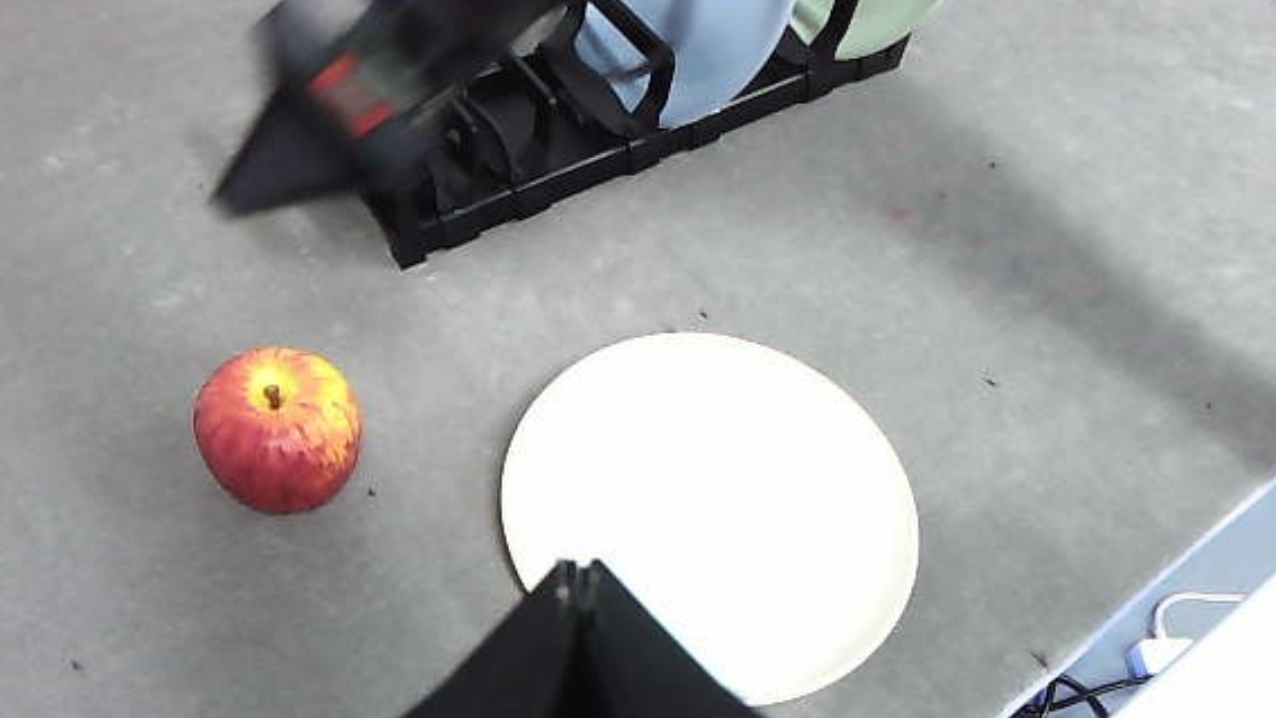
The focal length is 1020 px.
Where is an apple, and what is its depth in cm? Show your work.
Position in the image: (275, 413)
Edge pixels: (277, 347), (277, 512)
Size in the image = 512 − 347 = 165 px
Real size ≈ 7.6 cm
Depth = focal length × real size / size in the image = 1020 × 7.6 / 165 = 47.0 cm
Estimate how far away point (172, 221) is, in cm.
59.9
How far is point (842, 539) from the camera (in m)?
0.50
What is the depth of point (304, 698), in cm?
44.8
